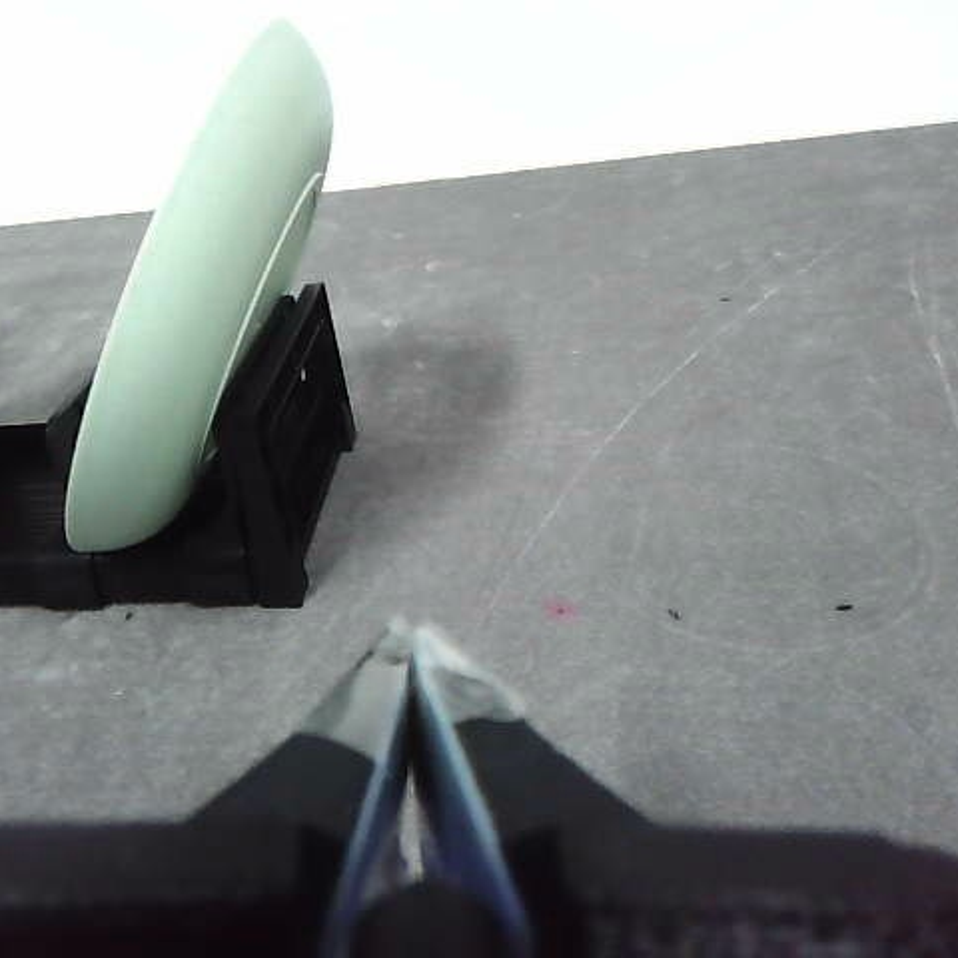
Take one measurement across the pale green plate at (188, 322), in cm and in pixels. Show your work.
Actual size ≈ 17.8 cm
Opposite edges: (75, 550), (317, 57)
Apparent size = √((317 - 75)² + (550 - 57)²) = 549 px
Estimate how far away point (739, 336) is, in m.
0.449
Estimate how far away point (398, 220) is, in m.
0.670
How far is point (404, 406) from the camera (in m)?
0.440
